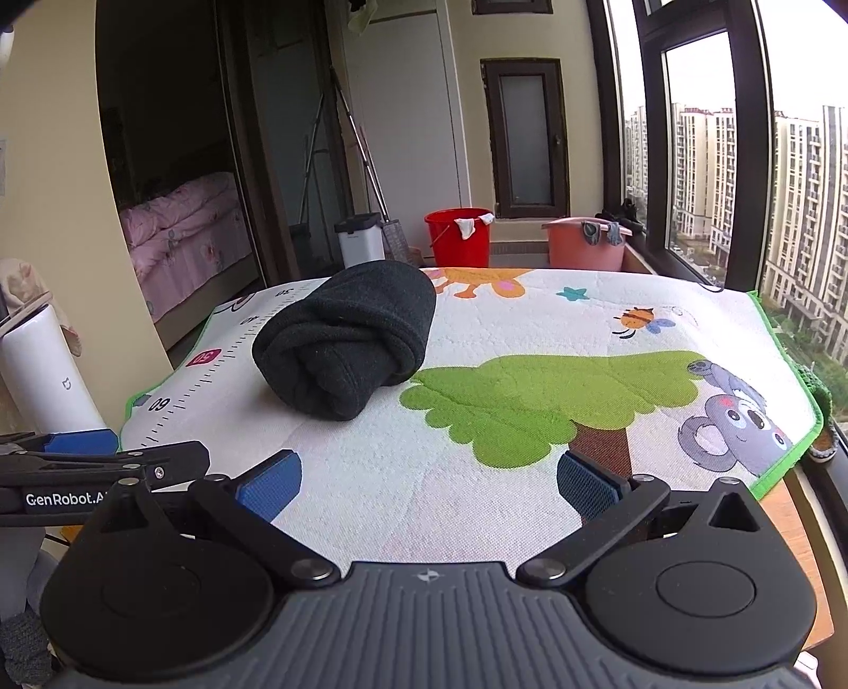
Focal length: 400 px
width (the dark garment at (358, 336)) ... 97 millimetres
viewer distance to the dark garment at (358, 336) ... 305 millimetres
